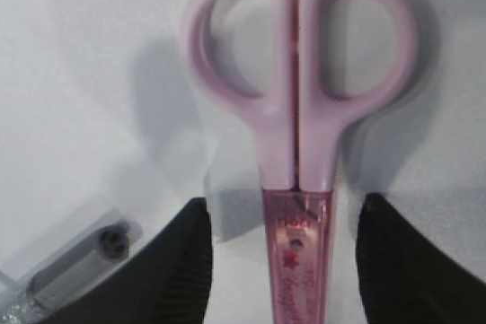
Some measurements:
In an unmirrored copy of the camera image, which side of the silver glitter glue tube located at column 59, row 275 would the pink scissors located at column 298, row 123 appear on: right or left?
Answer: right
An arrow drawn on the photo from the silver glitter glue tube located at column 59, row 275 to the pink scissors located at column 298, row 123 points which way horizontally, right or left?
Answer: right
